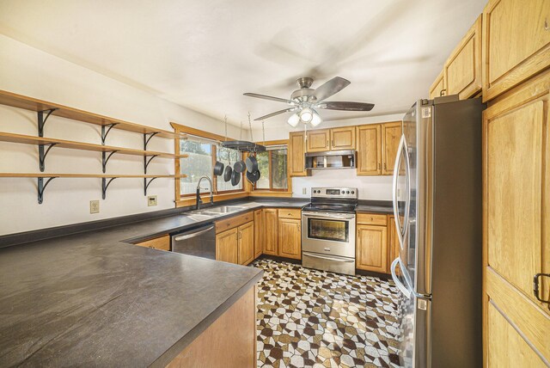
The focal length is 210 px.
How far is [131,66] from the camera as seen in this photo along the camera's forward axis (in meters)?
1.88

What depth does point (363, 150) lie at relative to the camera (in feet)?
10.7

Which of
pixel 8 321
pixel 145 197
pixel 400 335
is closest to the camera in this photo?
pixel 8 321

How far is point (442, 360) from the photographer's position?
1.11m

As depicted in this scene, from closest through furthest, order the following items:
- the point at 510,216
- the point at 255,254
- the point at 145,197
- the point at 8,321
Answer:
the point at 8,321
the point at 510,216
the point at 145,197
the point at 255,254

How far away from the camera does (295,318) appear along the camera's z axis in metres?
2.04

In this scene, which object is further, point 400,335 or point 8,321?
point 400,335

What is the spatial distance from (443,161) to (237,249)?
99.7 inches

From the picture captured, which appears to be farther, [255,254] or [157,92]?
[255,254]

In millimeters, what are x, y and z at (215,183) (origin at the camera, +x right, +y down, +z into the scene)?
(-1001, -7, 3580)

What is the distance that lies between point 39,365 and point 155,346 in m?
0.25

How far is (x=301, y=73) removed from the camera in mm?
1972

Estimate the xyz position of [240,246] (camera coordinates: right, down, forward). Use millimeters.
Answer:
(-491, 879, 3014)

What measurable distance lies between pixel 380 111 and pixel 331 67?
173 cm

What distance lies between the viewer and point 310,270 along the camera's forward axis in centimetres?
315

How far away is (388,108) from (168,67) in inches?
113

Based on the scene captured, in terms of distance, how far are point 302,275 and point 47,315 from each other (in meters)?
2.65

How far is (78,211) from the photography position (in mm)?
1854

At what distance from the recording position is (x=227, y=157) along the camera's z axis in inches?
152

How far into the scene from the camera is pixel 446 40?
1529mm

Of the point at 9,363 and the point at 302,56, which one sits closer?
the point at 9,363

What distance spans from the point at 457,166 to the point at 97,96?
2833 mm

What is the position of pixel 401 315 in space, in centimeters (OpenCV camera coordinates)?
(91, 95, 154)
